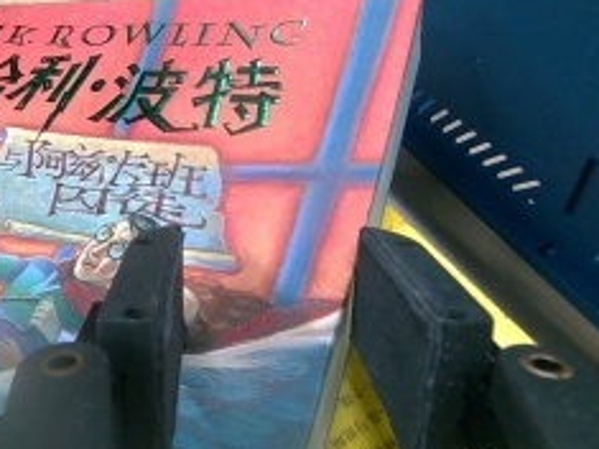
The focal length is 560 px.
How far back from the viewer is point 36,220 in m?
0.12

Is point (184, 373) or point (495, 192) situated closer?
point (184, 373)

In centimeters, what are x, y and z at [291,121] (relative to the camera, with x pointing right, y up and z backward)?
(-0.2, 2.3, -12.5)

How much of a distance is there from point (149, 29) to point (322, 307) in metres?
0.11

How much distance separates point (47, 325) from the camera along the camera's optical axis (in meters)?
0.10

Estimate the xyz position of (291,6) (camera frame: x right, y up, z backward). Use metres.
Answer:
(-0.003, 0.059, -0.153)

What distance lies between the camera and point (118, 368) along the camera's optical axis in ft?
0.22

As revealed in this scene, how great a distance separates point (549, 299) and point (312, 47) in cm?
10.6

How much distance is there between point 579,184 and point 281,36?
3.47 inches

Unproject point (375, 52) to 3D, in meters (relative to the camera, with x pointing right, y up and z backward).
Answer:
(0.017, 0.040, -0.133)

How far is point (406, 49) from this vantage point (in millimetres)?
131

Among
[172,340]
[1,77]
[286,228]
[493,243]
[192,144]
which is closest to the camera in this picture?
[172,340]

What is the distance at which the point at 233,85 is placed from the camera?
0.14 metres

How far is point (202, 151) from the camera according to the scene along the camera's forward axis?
0.412 ft

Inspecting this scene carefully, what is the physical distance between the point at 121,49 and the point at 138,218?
70 mm

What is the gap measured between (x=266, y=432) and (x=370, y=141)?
60 millimetres

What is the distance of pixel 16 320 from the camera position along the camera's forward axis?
0.10 metres

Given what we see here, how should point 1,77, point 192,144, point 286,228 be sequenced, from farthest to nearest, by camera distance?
point 1,77 → point 192,144 → point 286,228

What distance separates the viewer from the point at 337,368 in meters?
0.10

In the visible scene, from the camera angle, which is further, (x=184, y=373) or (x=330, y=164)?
(x=330, y=164)

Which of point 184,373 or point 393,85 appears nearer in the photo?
point 184,373

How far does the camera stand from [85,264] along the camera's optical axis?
110mm
